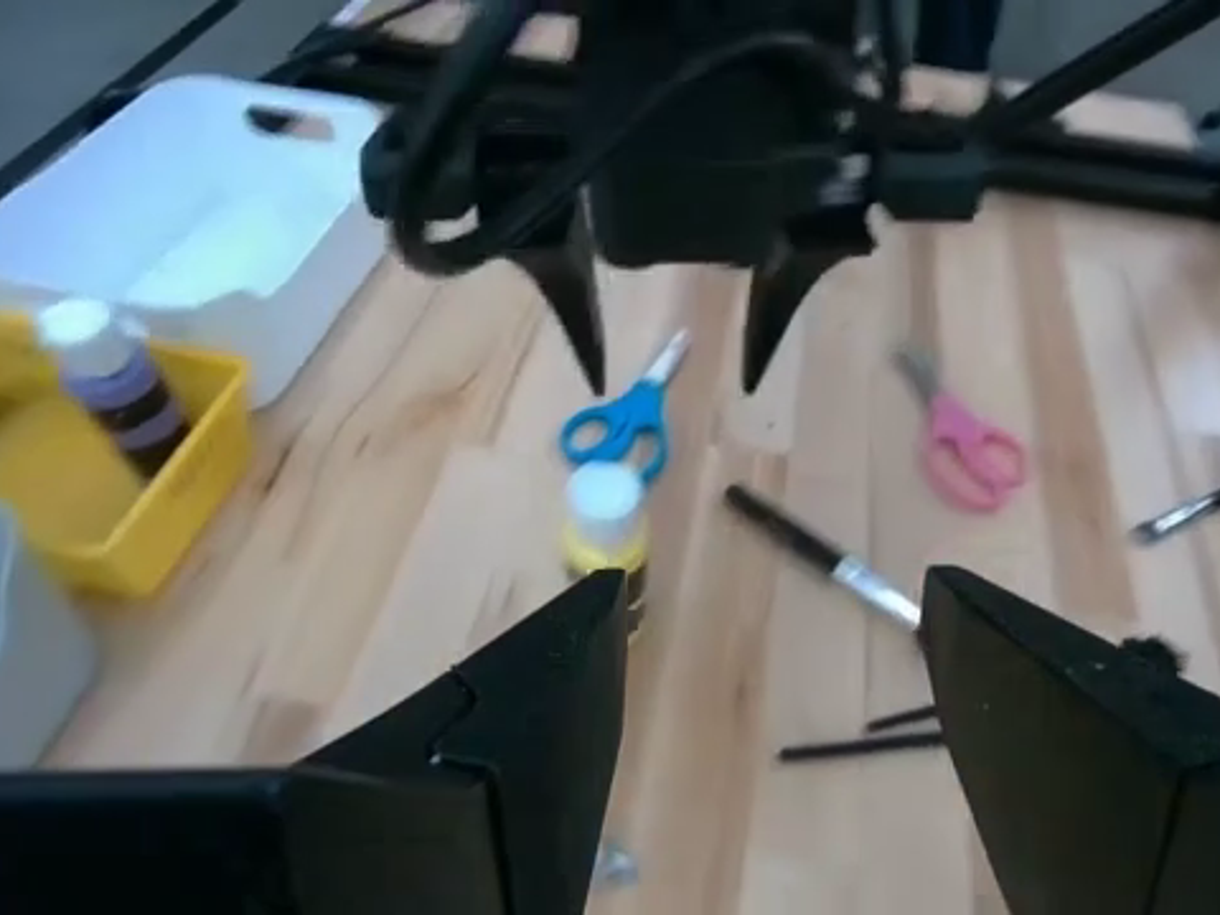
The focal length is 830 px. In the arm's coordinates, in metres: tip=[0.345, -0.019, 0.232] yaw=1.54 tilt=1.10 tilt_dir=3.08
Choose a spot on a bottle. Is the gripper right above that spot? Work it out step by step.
Bottle: at (108, 367)
Spot straight below the gripper: below the picture
Error right in the picture: about -0.253 m
Error up in the picture: about 0.196 m
Picture right, in the arm's axes = (cos(yaw), sin(yaw)) = (cos(1.54), sin(1.54)) = (0.031, 1.000)
Picture up, in the arm's axes = (-sin(yaw), cos(yaw)) = (-1.000, 0.031)
Move = error right * picture right + error up * picture up = -0.253 * (0.031, 1.000) + 0.196 * (-1.000, 0.031) = (-0.204, -0.247) m
New position = tip + move = (0.345, -0.019) + (-0.204, -0.247) = (0.141, -0.266) m
Distance to move = sqrt((-0.204)^2 + (-0.247)^2) = 0.320 m
Lined up (within 0.02 m)? 0.320 >= 0.02, so no
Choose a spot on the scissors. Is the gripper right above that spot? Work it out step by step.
Scissors: at (626, 418)
Spot straight below the gripper: below the picture
Error right in the picture: about -0.047 m
Error up in the picture: about 0.263 m
Picture right, in the arm's axes = (cos(yaw), sin(yaw)) = (cos(1.54), sin(1.54)) = (0.031, 1.000)
Picture up, in the arm's axes = (-sin(yaw), cos(yaw)) = (-1.000, 0.031)
Move = error right * picture right + error up * picture up = -0.047 * (0.031, 1.000) + 0.263 * (-1.000, 0.031) = (-0.264, -0.039) m
New position = tip + move = (0.345, -0.019) + (-0.264, -0.039) = (0.081, -0.058) m
Distance to move = sqrt((-0.264)^2 + (-0.039)^2) = 0.267 m
Lined up (within 0.02 m)? 0.267 >= 0.02, so no
